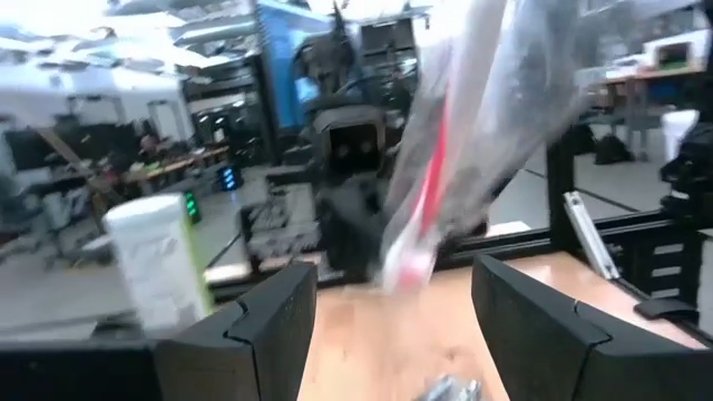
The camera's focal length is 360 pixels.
Input: Does the point at column 230, row 273 fall at a range of less than 160 cm from the camera?
Output: Yes.
Input: How far away from the viewer does the point at column 121, row 185 sit? Reply in plain English.
Output: It's 421.6 cm away.
Input: How far away from the viewer does the point at column 103, row 20 sit? Reply in plain English.
Output: Close to 423.8 cm.
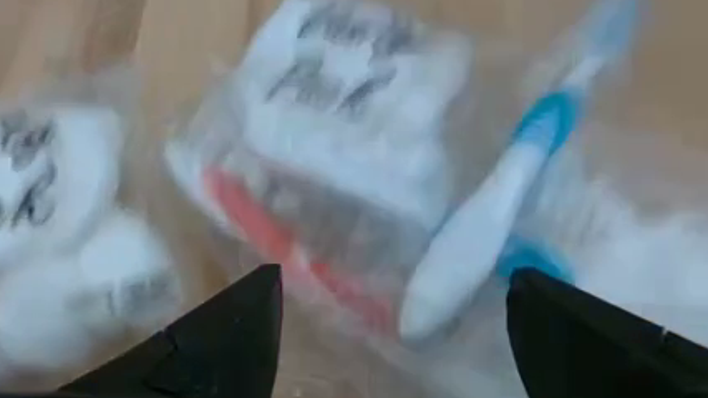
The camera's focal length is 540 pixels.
Input: Does the wrapped toothbrush at column 519, row 191 fall at a range of less than 5.2 cm from the camera?
Output: No.
Input: How far away from the viewer does the point at column 564, row 33 sit? Reply in plain English.
Output: It's 19.2 cm away.
Input: How far away from the viewer does the point at column 58, row 55 sit? Reply in plain English.
Output: Close to 18.8 cm.
